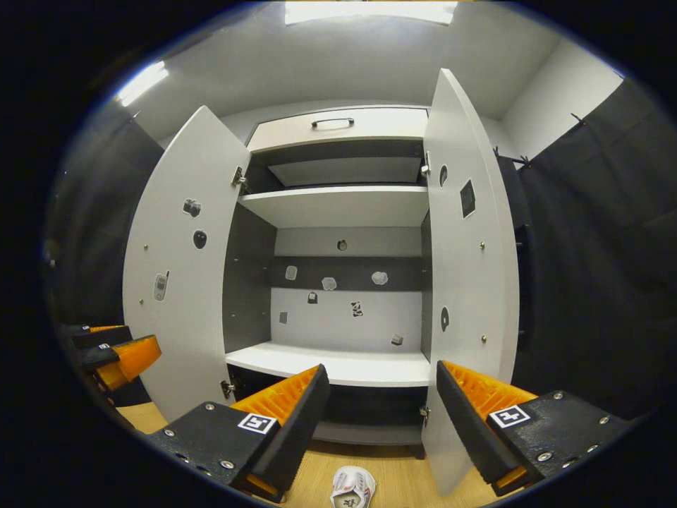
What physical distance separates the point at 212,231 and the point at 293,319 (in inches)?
16.55

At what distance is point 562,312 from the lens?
0.610 m

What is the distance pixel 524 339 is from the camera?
29.81 inches

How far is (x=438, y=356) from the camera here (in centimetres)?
29.8

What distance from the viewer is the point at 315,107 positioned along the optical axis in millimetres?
1903

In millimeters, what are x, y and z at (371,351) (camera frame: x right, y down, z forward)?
(93, 346, 644)

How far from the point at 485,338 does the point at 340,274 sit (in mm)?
576

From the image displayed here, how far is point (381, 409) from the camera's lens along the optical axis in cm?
47.5

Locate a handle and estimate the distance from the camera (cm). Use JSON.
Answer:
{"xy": [333, 123], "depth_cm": 53.0}

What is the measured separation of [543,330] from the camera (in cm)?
67.9

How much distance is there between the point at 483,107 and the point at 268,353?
287.8 cm

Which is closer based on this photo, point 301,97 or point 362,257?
point 362,257

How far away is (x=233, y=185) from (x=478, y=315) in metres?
0.588

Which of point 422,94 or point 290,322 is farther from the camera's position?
point 422,94

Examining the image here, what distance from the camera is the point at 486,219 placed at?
17.5 centimetres

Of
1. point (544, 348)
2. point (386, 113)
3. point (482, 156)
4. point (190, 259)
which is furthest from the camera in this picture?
point (544, 348)

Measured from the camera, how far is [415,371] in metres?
0.433

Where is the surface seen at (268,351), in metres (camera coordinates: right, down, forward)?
(-0.213, 0.310, 0.575)

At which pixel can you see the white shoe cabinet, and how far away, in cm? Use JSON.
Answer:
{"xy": [336, 367], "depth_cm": 48.1}
